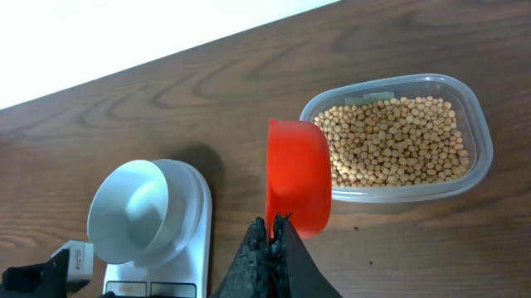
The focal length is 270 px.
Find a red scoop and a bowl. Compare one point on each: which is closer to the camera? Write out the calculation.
Red scoop: pixel (299, 176), depth ≈ 11.1 cm
Bowl: pixel (425, 85), depth ≈ 25.9 cm
Depths: 11.1 < 25.9
Closer to the camera: red scoop
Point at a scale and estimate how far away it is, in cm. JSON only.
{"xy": [168, 273], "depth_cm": 32.7}
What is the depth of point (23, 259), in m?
0.459
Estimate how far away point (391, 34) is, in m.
0.370
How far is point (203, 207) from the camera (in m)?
0.343
